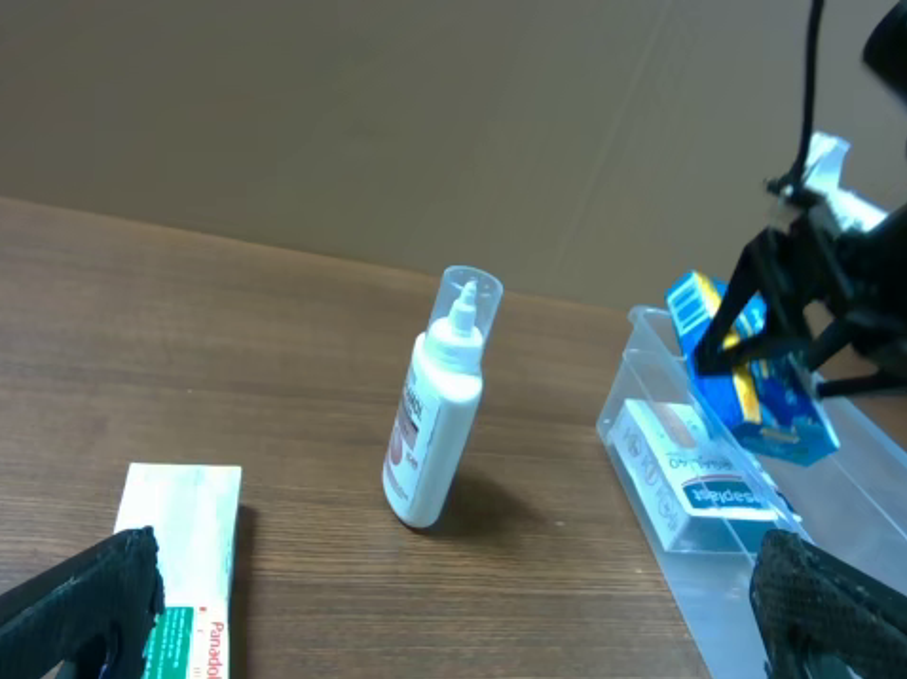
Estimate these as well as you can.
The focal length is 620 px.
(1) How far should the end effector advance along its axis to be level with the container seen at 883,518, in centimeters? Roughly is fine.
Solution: Approximately 20 cm
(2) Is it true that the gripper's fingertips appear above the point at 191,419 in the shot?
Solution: No
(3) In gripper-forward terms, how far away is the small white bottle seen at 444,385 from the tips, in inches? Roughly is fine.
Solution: Approximately 7 in
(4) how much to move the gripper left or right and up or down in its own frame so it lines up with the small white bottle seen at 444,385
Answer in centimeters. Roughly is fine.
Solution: Left: 1 cm, then down: 7 cm
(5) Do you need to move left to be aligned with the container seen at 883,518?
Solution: No
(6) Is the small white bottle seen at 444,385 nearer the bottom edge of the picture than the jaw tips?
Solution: No
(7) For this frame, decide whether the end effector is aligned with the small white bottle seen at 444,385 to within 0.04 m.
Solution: No
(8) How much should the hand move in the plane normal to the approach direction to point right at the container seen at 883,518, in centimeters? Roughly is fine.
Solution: Right: 25 cm, then down: 18 cm
